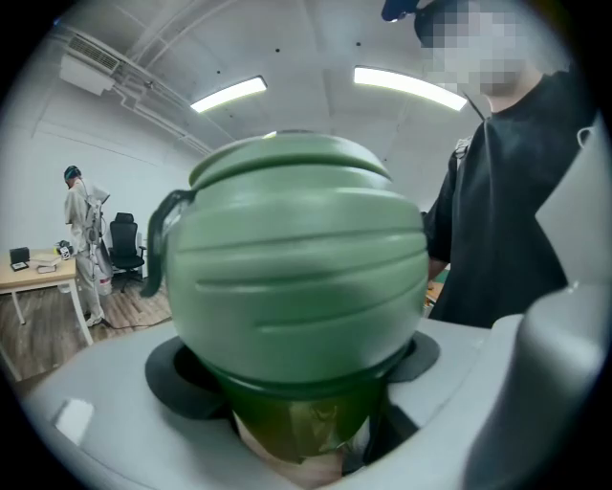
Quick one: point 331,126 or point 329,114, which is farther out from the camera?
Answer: The farther one is point 331,126.
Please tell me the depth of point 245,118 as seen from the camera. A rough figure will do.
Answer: Roughly 2.6 m.
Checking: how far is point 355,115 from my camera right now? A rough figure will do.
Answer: Approximately 2.2 m.
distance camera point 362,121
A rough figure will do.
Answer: The depth is 2.4 m.
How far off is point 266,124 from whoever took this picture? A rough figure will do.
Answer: Its depth is about 2.9 m.
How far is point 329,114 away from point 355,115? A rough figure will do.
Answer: I'd say 0.5 m.
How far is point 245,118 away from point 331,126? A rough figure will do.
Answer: 2.0 m
